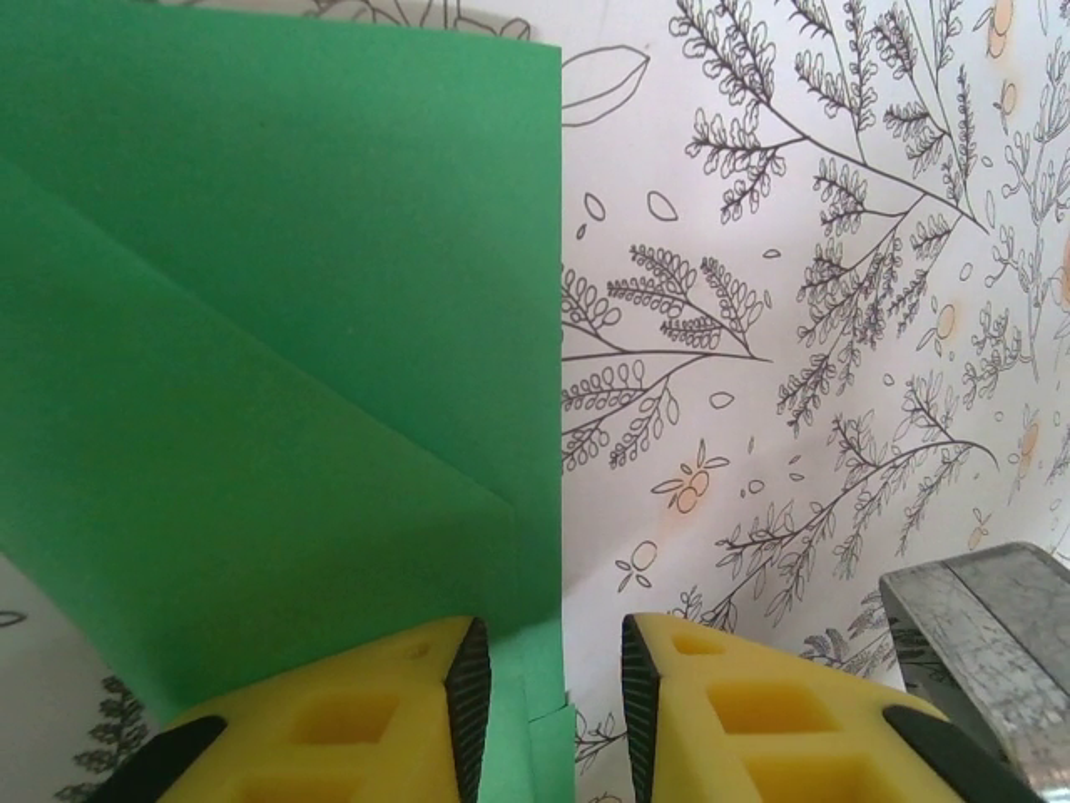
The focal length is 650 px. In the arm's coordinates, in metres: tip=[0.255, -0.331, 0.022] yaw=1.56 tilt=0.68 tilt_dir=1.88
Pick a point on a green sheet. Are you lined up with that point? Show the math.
Green sheet: pixel (343, 188)
Spot straight below the gripper: (528, 622)
Error right in the image ≈ -0.024 m
Error up in the image ≈ 0.062 m
Image right, in the arm's axes = (cos(yaw), sin(yaw)) = (cos(1.56), sin(1.56)) = (0.011, 1.000)
Image up, in the arm's axes = (-sin(yaw), cos(yaw)) = (-1.000, 0.011)
Move = error right * image right + error up * image up = -0.024 * (0.011, 1.000) + 0.062 * (-1.000, 0.011) = (-0.062, -0.023) m
Goal = tip + move = (0.255, -0.331) + (-0.062, -0.023) = (0.193, -0.354) m
Length of the move = sqrt((-0.062)^2 + (-0.023)^2) = 0.066 m
Lined up (within 0.02 m)? 0.066 >= 0.02, so no
